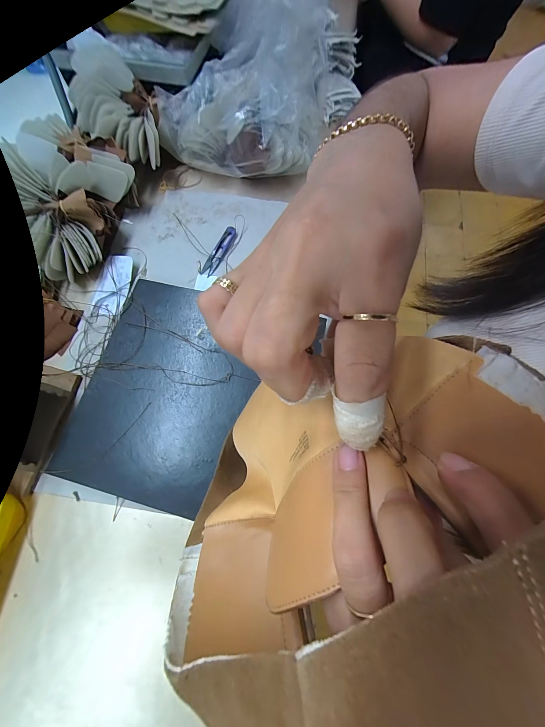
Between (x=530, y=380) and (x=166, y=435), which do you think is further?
(x=166, y=435)

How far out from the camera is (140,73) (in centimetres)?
44.5

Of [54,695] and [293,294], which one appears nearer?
[293,294]

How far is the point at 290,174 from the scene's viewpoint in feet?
1.626

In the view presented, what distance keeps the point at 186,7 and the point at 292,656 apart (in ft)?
2.479

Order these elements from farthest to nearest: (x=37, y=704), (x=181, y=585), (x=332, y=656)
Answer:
(x=37, y=704) → (x=181, y=585) → (x=332, y=656)

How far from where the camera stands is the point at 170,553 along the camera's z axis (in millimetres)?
333

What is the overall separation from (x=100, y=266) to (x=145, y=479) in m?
0.351

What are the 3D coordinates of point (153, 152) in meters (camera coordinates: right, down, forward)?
(-0.200, -0.354, 0.443)

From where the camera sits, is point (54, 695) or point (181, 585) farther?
point (54, 695)

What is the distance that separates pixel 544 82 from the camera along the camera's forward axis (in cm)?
16.3

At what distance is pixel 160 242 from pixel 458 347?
493 mm

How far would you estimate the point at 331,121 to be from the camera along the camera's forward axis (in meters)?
0.561

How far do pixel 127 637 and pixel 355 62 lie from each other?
100.6 centimetres

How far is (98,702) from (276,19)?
911 millimetres

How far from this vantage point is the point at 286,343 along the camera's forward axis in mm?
76

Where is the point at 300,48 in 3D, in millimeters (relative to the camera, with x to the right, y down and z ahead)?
(45, -510, 428)

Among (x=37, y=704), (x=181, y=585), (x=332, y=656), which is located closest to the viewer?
(x=332, y=656)

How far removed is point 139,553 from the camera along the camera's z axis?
33.3cm

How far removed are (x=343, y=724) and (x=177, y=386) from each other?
1.136ft

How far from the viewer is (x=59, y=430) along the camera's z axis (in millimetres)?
367

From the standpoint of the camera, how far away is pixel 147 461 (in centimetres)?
34.1

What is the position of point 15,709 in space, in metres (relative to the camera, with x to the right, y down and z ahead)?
(-0.281, 0.378, 0.289)
